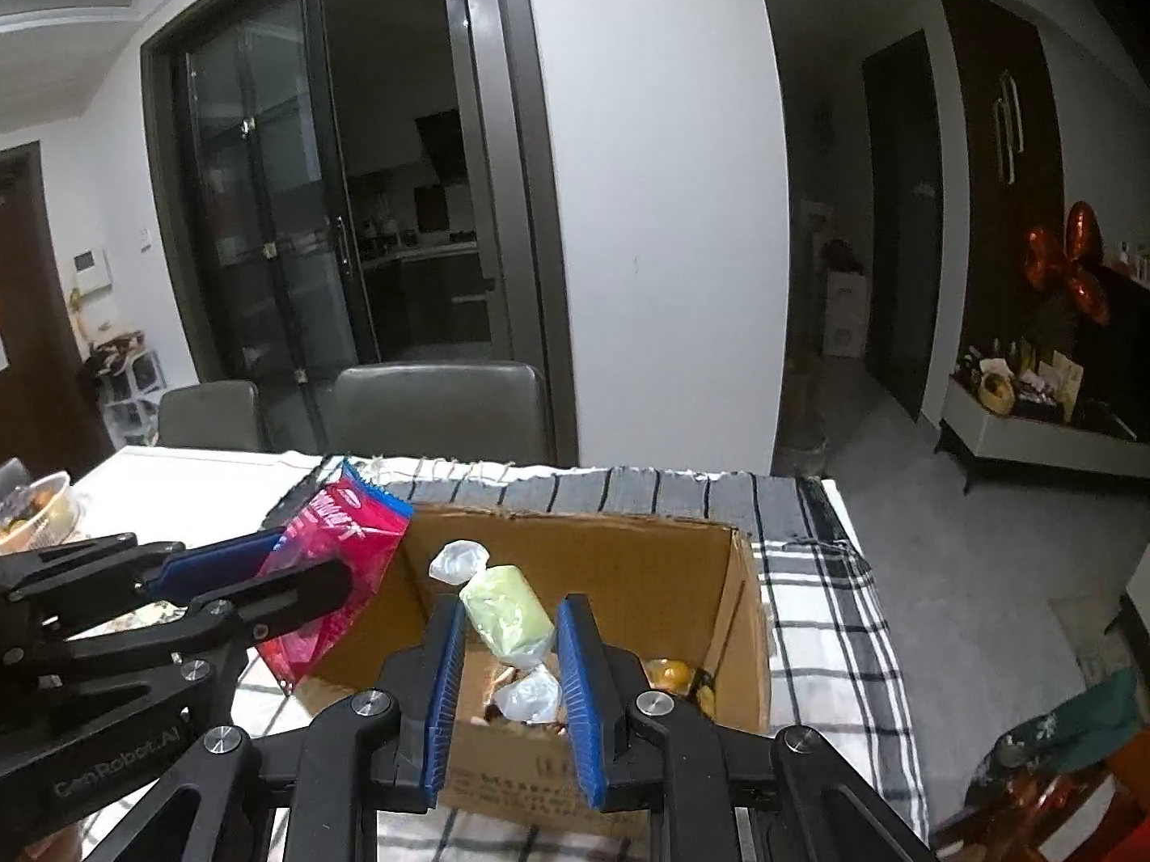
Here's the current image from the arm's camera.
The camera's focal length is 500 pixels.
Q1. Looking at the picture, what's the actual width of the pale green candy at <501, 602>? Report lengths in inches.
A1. 0.7 inches.

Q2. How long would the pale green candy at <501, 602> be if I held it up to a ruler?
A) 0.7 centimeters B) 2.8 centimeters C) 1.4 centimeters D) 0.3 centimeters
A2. B)

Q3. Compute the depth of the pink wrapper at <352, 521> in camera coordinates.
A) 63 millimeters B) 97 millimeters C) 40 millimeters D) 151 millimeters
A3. D)

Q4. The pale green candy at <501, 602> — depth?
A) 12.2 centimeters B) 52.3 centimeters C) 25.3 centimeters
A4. A)

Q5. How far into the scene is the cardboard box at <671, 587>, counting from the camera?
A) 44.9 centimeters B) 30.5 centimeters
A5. B)

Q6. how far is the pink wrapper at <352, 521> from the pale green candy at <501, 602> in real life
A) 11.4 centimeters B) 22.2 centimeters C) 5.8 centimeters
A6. C)

